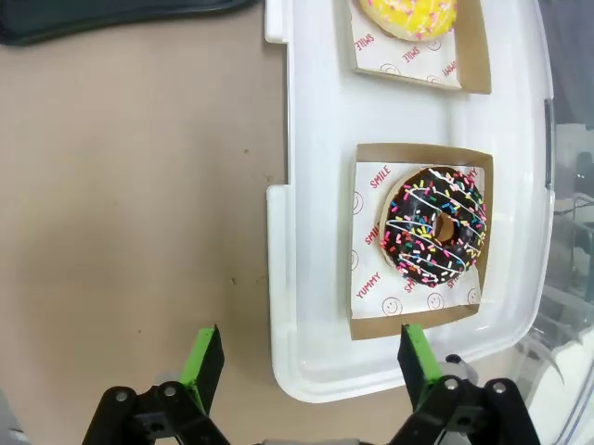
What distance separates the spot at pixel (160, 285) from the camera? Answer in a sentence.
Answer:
It's 21.9 cm away.
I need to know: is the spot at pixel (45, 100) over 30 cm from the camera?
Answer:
no
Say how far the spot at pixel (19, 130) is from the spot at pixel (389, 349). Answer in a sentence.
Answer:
It's about 33.3 cm.
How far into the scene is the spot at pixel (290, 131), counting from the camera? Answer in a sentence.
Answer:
It's about 20.6 cm away.
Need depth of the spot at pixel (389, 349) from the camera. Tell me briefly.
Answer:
25.2 cm, roughly.
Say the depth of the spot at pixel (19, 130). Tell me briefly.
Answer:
Close to 18.2 cm.
